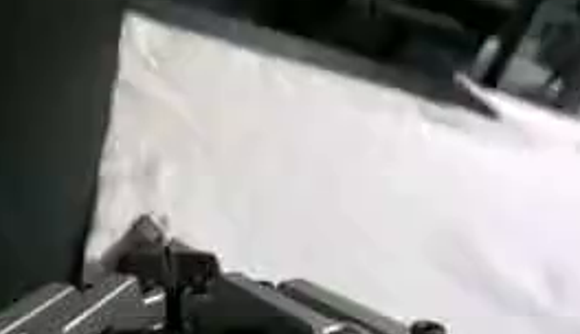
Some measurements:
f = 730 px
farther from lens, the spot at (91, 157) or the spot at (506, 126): the spot at (506, 126)
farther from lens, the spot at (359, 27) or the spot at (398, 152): the spot at (359, 27)
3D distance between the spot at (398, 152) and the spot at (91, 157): 258 mm
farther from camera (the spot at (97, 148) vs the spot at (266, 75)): the spot at (266, 75)
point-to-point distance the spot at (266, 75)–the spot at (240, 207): 212 mm
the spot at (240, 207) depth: 446 mm
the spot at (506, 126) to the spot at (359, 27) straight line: 1082 mm
